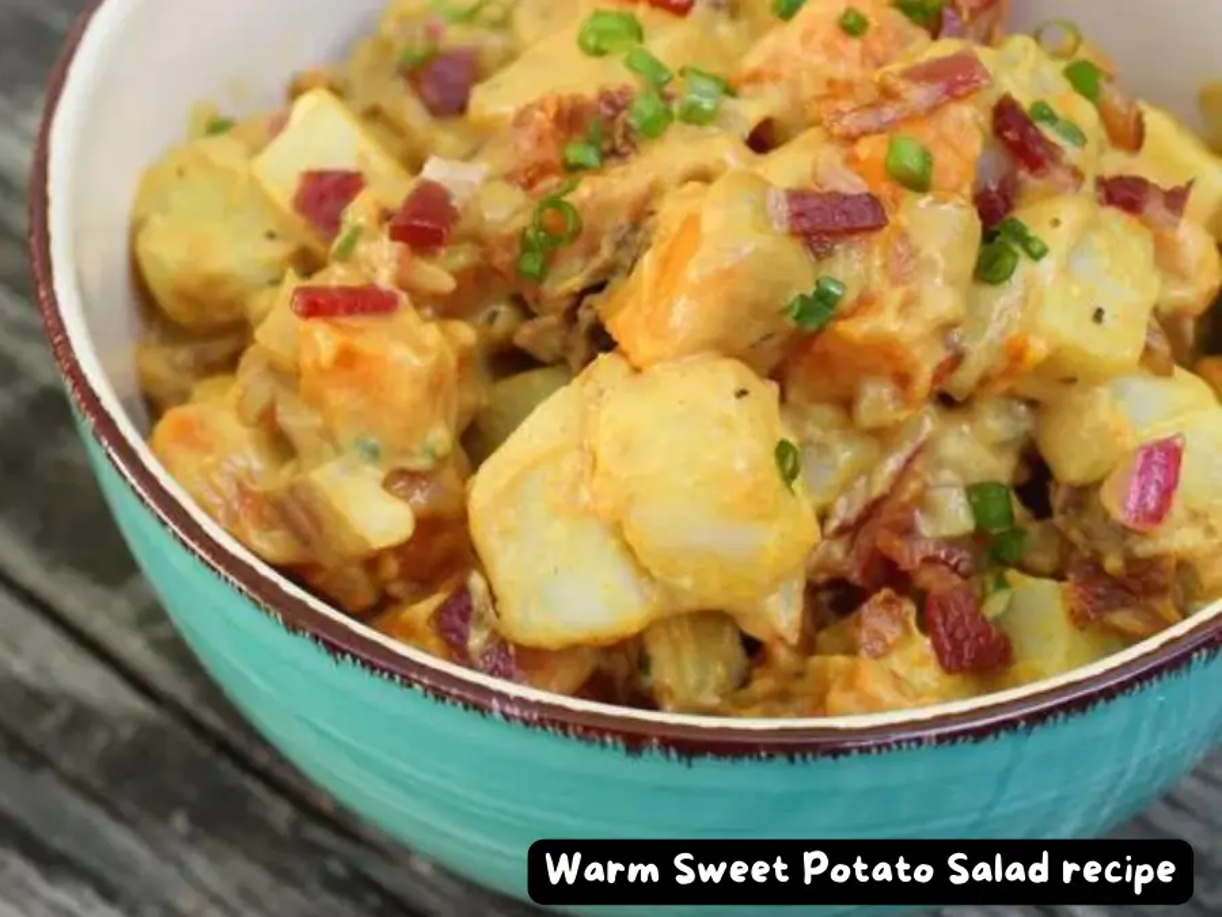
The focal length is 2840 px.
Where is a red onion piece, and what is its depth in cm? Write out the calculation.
Pixel: (342, 300)
Edges: (288, 302), (399, 300)
Span in the image = √((399 − 288)² + (302 − 300)²) = 111 px
Real span ≈ 1.2 cm
Distance = focal length × real span ÷ span in the image = 2840 × 1.2 ÷ 111 = 30.7 cm
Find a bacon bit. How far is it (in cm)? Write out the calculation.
Pixel: (911, 95)
Edges: (828, 131), (983, 64)
Span in the image = √((983 − 828)² + (131 − 64)²) = 169 px
Real span ≈ 1.8 cm
Distance = focal length × real span ÷ span in the image = 2840 × 1.8 ÷ 169 = 30.2 cm
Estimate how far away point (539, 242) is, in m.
0.308
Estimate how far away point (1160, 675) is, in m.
0.271
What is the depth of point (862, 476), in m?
0.300
